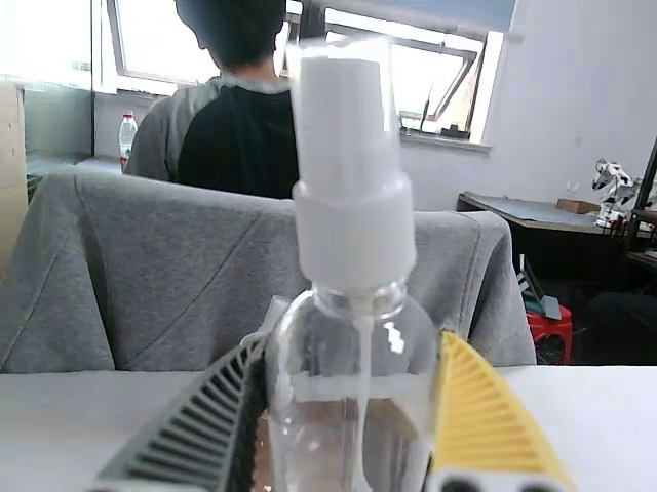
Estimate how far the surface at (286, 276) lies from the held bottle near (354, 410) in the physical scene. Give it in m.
0.36m
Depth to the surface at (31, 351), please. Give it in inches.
16in
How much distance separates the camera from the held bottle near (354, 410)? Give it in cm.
10cm
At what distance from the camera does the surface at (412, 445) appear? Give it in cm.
10cm
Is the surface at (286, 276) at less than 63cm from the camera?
Yes
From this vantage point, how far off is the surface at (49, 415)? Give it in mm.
370mm
